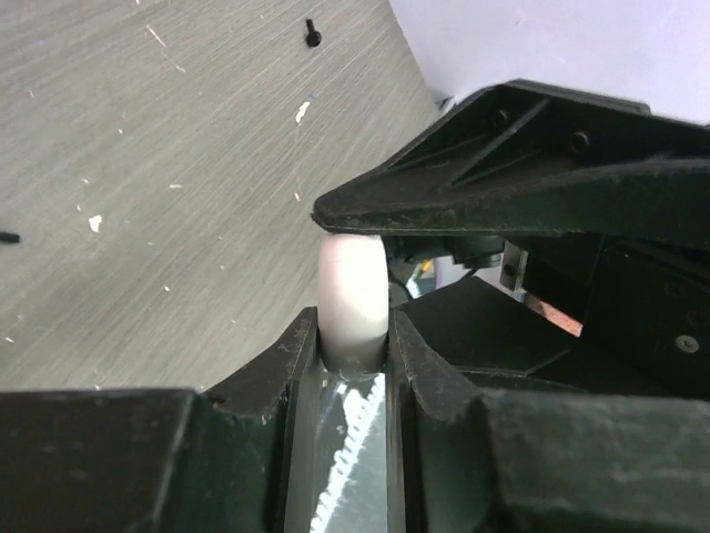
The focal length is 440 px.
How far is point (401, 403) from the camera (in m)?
0.083
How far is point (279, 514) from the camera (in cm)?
7.9
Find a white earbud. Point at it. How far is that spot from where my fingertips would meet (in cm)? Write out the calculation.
Where the fingertips would meet: pixel (348, 317), depth ≈ 14.9 cm
White earbud: pixel (353, 282), depth ≈ 11.6 cm
Forward = object depth − fingertip depth = 11.6 − 14.9 = -3.3 cm
Right of the fingertips ≈ 0.2 cm
Down from the fingertips ≈ -1.3 cm
Total distance = √(forward² + right² + down²) = √((-3.3)² + 0.2² + (-1.3)²) = 3.6 cm
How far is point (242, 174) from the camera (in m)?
0.371
